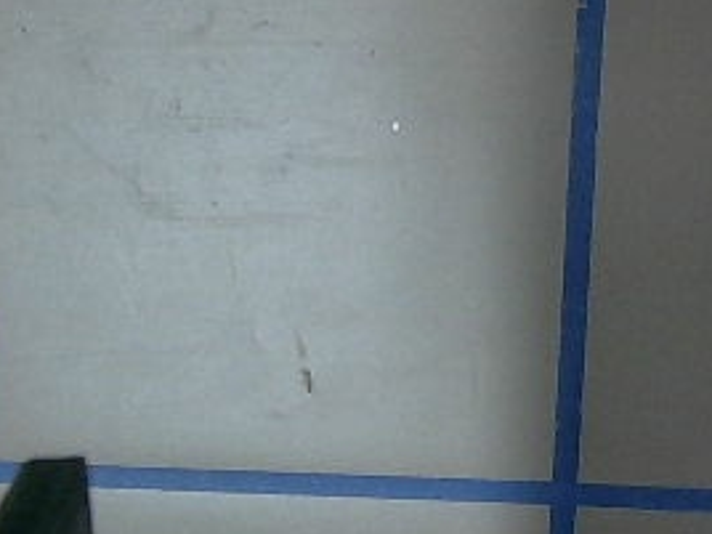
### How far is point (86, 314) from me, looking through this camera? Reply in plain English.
Roughly 19.1 inches.

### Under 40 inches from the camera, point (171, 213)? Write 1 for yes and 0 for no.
1

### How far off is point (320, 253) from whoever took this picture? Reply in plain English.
Point (320, 253) sits about 18.6 inches away.

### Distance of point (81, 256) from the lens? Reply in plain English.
The depth is 18.9 inches.

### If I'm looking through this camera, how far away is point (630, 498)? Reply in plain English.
The camera is 19.4 inches from point (630, 498).

